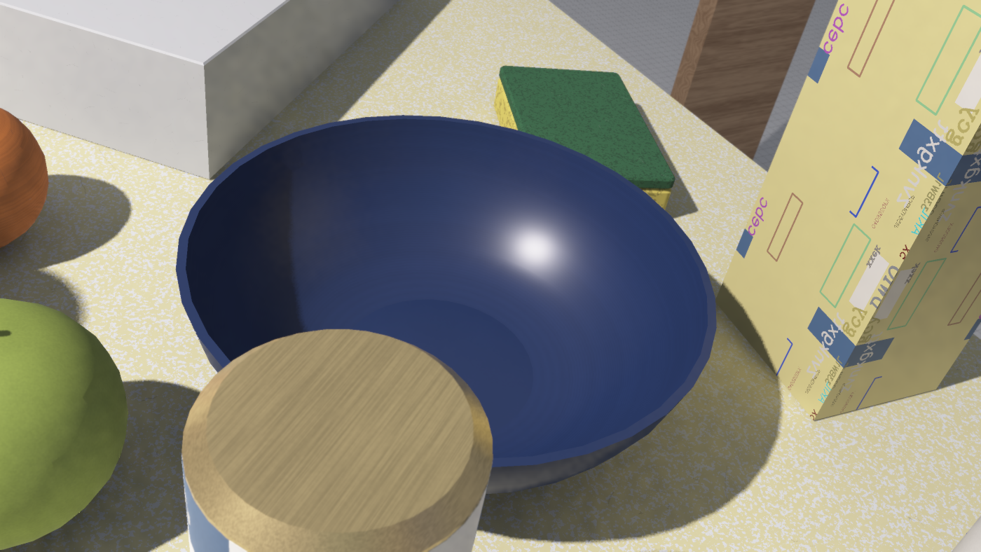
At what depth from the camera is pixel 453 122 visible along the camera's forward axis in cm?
38.8

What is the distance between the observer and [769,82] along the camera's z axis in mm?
1704

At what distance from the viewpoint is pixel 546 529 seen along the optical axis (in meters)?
0.309

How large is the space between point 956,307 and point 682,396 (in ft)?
0.456

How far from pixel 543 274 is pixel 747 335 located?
9.2 centimetres

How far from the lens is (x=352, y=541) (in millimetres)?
142

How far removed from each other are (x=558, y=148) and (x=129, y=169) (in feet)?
0.649

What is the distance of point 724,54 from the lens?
158.8cm

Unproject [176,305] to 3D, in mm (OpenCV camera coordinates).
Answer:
(-123, 12, 363)

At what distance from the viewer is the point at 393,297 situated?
0.379 meters

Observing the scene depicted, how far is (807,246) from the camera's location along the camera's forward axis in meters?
0.356

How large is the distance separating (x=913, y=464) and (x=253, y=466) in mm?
294

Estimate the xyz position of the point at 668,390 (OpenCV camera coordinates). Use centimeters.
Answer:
(5.9, 3.8, 30.7)

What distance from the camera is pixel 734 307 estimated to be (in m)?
0.403

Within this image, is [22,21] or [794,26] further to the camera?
[794,26]

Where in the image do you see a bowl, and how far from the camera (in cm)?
(462, 276), 39.2 cm

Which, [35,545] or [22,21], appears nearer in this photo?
[35,545]

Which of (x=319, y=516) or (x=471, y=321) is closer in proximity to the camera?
(x=319, y=516)
